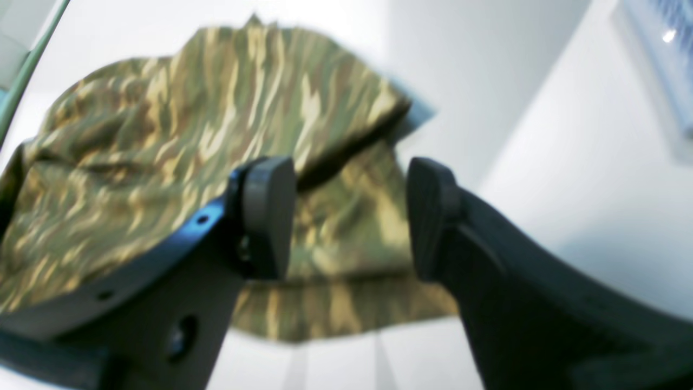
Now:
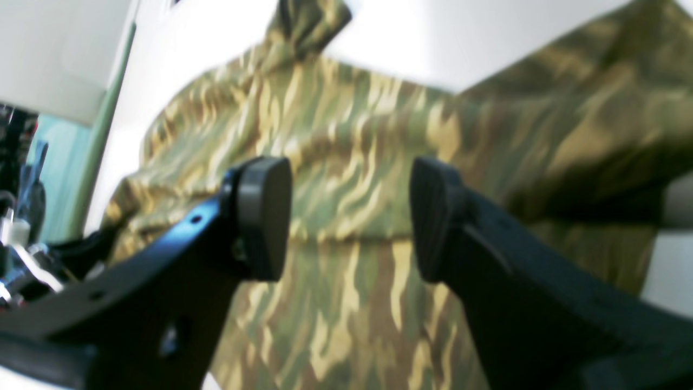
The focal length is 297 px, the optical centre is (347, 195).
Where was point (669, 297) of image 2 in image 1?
[552, 247]
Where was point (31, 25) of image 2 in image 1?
out of view
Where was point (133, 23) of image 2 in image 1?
out of view
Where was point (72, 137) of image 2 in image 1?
out of view
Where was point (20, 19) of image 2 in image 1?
out of view
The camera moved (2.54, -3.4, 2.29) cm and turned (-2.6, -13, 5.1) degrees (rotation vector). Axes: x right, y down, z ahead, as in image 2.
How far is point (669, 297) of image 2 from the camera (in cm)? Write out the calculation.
Match in image 1: (552, 247)
Lens distortion: too large to triangulate
Depth by eye ~ 13.0 cm
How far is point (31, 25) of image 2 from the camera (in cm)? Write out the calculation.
Match in image 1: out of view, so can't triangulate
Depth by eye ~ 58.7 cm
